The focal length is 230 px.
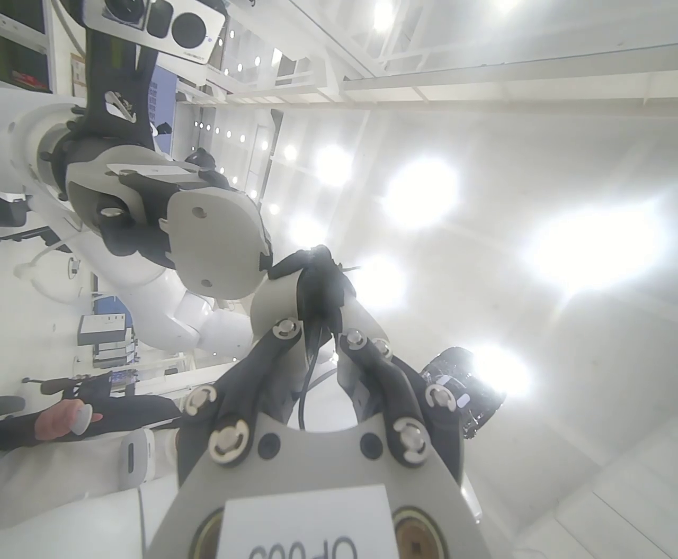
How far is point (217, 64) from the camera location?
17.800 ft

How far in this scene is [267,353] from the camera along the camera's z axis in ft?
0.279

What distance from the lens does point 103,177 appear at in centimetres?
12.2

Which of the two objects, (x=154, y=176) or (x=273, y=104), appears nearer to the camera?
(x=154, y=176)

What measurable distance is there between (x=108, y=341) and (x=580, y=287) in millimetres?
7042

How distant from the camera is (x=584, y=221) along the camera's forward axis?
2927 millimetres

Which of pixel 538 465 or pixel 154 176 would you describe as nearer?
pixel 154 176

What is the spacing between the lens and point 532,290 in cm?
333.8

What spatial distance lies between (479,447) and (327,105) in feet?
22.959

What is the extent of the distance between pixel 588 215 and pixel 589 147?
79.8cm

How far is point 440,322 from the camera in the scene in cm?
405.8

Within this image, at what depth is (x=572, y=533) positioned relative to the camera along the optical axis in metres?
3.129

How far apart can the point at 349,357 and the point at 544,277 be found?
4.341 meters

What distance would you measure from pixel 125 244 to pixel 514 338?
4565mm

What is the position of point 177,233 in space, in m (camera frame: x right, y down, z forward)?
(-0.071, -0.021, 0.113)

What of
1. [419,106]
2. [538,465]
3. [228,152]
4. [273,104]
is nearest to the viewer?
[538,465]

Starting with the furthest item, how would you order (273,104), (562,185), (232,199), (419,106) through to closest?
(273,104) → (419,106) → (562,185) → (232,199)

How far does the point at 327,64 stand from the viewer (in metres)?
4.639

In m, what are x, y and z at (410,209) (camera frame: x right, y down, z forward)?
(1.520, -1.226, 4.260)

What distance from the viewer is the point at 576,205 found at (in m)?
2.962

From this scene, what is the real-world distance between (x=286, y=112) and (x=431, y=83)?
337.0 centimetres

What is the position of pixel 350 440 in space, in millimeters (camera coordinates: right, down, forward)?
(7, 43, 63)

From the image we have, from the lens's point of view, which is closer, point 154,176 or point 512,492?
point 154,176
